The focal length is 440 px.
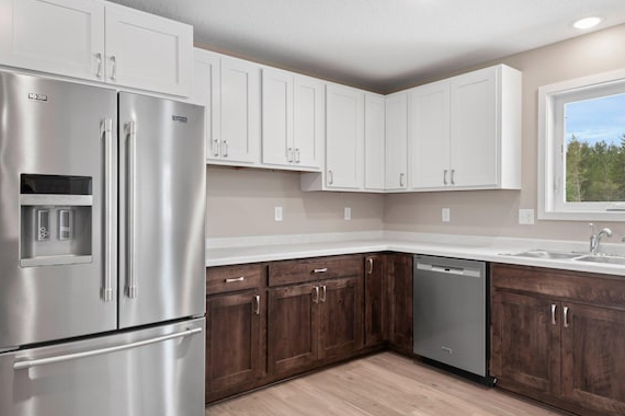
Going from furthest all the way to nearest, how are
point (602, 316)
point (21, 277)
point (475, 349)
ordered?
point (475, 349)
point (602, 316)
point (21, 277)

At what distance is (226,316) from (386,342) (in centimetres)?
150

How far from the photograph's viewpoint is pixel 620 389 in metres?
2.30

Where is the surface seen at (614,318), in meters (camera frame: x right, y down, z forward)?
(1.61, 0.59, 2.31)

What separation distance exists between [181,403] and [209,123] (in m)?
1.71

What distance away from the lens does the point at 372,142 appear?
3.97m

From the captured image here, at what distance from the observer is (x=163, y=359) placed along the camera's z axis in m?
2.28

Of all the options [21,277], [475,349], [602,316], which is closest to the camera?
[21,277]

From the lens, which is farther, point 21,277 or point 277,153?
point 277,153

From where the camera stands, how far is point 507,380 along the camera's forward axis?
2.79 meters

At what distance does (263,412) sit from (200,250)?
1044 millimetres

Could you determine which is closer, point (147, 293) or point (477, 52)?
point (147, 293)

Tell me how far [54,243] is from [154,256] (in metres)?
0.43

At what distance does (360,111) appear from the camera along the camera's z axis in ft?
12.7

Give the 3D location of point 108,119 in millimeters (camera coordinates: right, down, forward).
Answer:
(-947, -409, 2084)

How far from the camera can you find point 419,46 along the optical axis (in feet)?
10.7

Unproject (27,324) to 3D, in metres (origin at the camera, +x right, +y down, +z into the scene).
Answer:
(-1.19, 0.49, 1.91)

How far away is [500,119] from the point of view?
125 inches

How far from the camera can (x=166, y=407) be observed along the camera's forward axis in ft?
7.47

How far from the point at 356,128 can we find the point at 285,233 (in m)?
1.10

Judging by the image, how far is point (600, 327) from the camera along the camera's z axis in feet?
7.76

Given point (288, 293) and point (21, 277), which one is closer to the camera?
point (21, 277)

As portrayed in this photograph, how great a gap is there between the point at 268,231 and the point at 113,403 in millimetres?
1776
